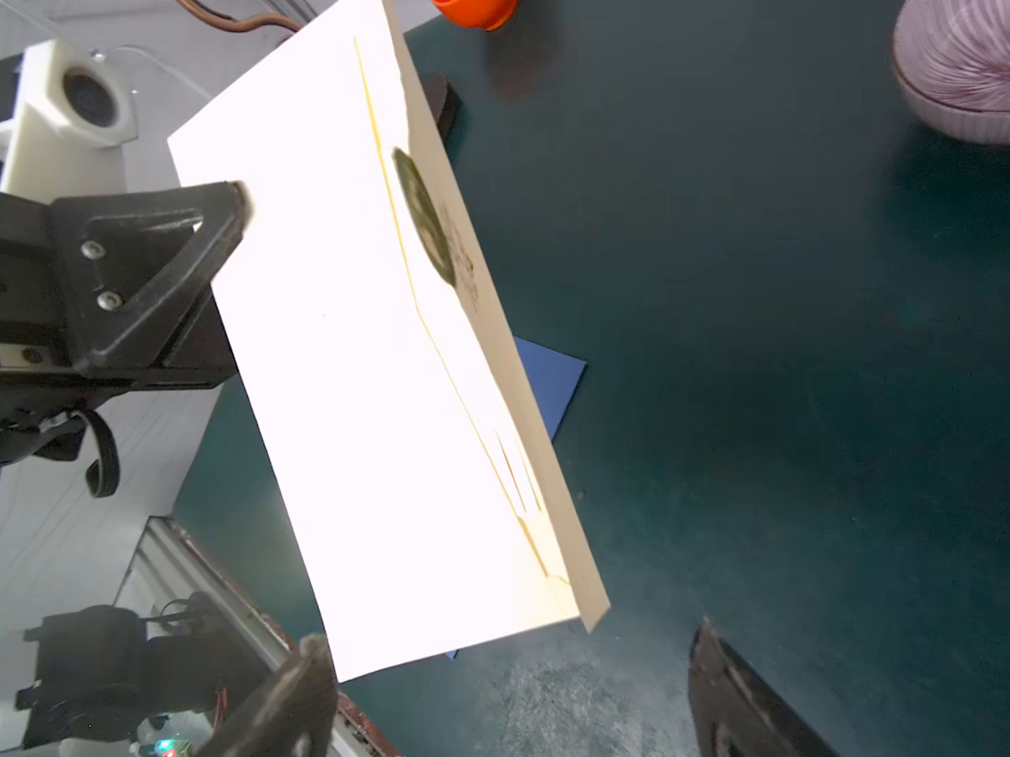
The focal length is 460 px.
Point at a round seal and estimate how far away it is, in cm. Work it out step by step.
Location: (423, 205)
Opposite edges: (398, 149), (452, 286)
Span in the image = sqrt((452 - 398)^2 + (286 - 149)^2) = 147 px
True span: about 4.9 cm
Depth = focal length * true span / span in the image = 460 * 4.9 / 147 = 15.3 cm
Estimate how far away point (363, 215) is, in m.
0.161
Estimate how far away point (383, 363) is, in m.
0.158
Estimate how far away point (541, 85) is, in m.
0.456
